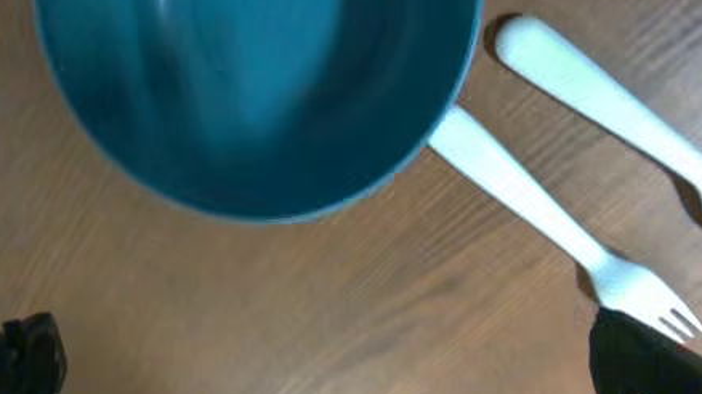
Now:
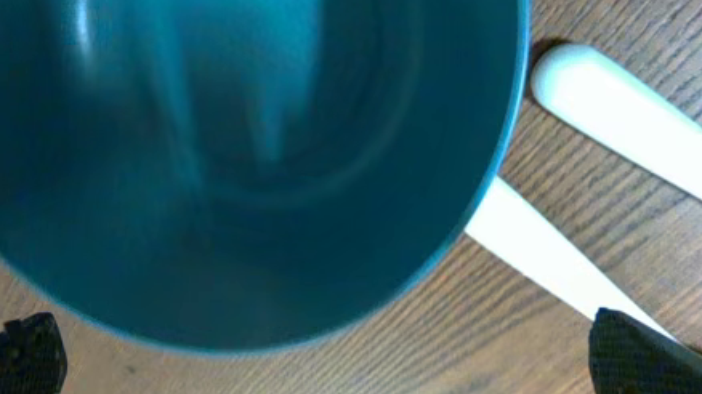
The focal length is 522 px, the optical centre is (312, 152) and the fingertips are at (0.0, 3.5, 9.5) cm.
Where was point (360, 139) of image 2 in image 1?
[367, 84]
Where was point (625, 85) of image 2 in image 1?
[563, 49]
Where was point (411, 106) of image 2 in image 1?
[406, 58]
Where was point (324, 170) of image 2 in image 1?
[338, 108]
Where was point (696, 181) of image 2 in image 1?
[613, 123]
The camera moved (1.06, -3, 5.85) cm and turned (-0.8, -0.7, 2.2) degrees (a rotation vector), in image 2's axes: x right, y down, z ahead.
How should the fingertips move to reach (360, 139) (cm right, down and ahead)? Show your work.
Match in image 1: (367, 84)
Lens distortion: small
Without the rotation = (367, 84) rotated by (0.8, 0.7, -2.2) degrees = (371, 74)
Disparity in y = 74 - 139 = -65 px
Pixels from centre = 74 - 152 = -78 px
Depth = (focal length × move down - pixels from centre × move ahead) / disparity = (522 × (-3) - (-78) × 5.85) / (-65) = (-1566 - (-456.3)) / (-65) = -1109.7 / (-65) = 17.1 cm
Right of the camera = (x - centre x) × depth / focal length = (360 - 312) × 17.1 / 522 = 1.6 cm
Down from the camera = (y - centre y) × depth / focal length = (139 - 152) × 17.1 / 522 = -0.4 cm
Offset = (right, down, depth) - fingertips = (1.6, -0.4, 17.1) - (0.0, 3.5, 9.5) = (1.6, -3.9, 7.6) cm
Would closing now pinch that exact spot? no
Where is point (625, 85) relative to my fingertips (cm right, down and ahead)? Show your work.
Match in image 1: (563, 49)
Lens distortion: small
Without the rotation = (563, 49) rotated by (0.8, 0.7, -2.2) degrees = (567, 31)
Disparity in x = 567 - 625 = -58 px
Pixels from centre = 567 - 312 = 255 px
Depth = (focal length × move right - pixels from centre × move ahead) / disparity = (522 × 1.06 - 255 × 5.85) / (-58) = (553.32 - 1491.75) / (-58) = -938.43 / (-58) = 16.2 cm
Right of the camera = (x - centre x) × depth / focal length = (625 - 312) × 16.2 / 522 = 9.7 cm
Down from the camera = (y - centre y) × depth / focal length = (85 - 152) × 16.2 / 522 = -2.1 cm
Offset = (right, down, depth) - fingertips = (9.7, -2.1, 16.2) - (0.0, 3.5, 9.5) = (9.7, -5.6, 6.7) cm
Would closing now pinch that exact spot? no
